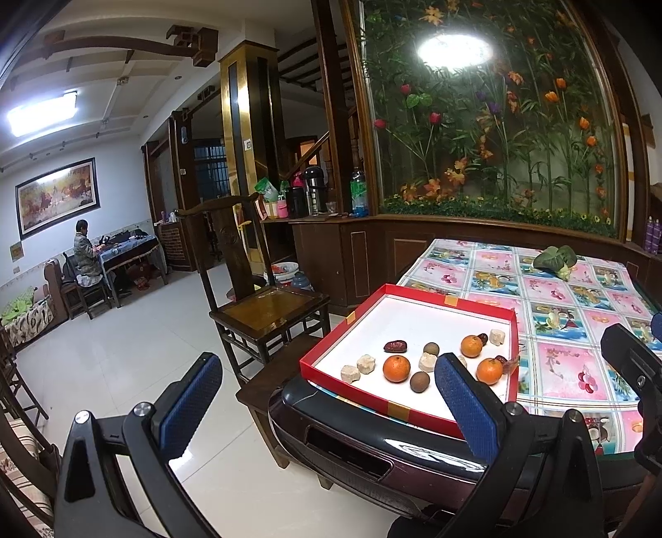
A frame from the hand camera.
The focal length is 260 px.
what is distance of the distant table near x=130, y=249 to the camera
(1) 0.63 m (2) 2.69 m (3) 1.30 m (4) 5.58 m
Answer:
(2) 2.69 m
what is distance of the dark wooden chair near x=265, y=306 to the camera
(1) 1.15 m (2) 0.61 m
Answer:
(1) 1.15 m
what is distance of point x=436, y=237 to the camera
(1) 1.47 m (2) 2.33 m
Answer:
(1) 1.47 m
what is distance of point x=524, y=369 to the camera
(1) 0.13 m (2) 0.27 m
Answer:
(2) 0.27 m
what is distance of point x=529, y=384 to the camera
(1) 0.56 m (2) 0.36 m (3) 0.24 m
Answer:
(3) 0.24 m
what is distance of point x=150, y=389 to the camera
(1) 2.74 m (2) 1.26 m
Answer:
(2) 1.26 m
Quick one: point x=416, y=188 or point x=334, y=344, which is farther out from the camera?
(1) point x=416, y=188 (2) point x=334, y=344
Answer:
(1) point x=416, y=188
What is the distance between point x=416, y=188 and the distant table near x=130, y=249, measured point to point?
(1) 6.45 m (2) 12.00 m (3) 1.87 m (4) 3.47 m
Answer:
(4) 3.47 m
